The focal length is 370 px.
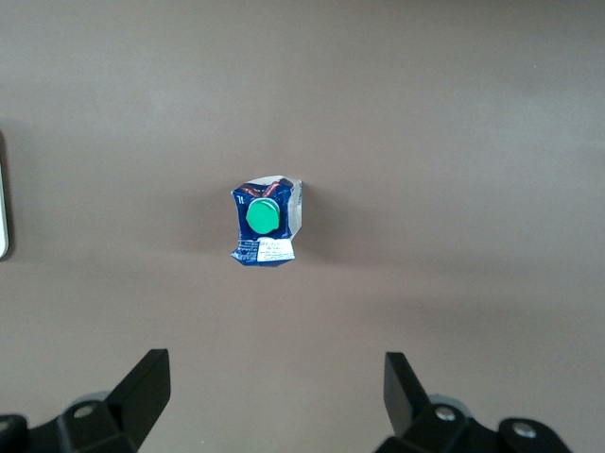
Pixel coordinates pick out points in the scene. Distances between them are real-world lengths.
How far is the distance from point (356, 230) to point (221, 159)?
227 millimetres

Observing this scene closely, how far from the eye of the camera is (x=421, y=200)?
0.538 metres

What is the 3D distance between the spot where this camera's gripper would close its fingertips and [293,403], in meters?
0.503

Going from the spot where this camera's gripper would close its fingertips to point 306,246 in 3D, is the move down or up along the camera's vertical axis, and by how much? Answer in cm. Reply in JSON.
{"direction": "up", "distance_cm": 3.1}

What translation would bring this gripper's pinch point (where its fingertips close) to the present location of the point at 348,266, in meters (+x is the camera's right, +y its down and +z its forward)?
(0.077, 0.000, 0.398)

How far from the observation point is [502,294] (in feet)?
1.839

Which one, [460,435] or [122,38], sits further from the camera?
[122,38]

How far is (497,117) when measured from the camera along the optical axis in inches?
20.18

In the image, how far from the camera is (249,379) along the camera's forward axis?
1.984 ft

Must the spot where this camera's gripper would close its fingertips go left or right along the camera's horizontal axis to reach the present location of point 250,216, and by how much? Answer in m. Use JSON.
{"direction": "left", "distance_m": 0.042}

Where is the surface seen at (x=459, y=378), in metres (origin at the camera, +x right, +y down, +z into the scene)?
(0.251, 0.246, 0.589)

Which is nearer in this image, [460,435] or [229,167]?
[460,435]

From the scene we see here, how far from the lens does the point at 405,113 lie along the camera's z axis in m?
0.516

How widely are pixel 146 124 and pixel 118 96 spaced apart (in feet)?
0.179

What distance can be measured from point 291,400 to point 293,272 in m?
0.225

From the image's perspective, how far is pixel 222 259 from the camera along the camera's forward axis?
56.7 centimetres

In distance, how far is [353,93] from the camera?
514 mm

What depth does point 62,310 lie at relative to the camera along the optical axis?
0.594m

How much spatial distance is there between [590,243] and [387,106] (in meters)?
0.367

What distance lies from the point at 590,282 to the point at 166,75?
0.701 metres

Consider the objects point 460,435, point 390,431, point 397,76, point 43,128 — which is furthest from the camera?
point 390,431

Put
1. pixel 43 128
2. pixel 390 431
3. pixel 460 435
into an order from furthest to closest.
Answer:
pixel 390 431
pixel 43 128
pixel 460 435

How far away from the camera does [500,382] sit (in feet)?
1.930

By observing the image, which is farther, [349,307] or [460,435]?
[349,307]

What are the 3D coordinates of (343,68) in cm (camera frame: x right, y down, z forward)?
(5.4, -22.3, 50.8)

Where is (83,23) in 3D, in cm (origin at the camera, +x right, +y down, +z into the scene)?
(-31.2, -28.9, 51.0)

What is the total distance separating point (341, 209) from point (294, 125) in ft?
0.460
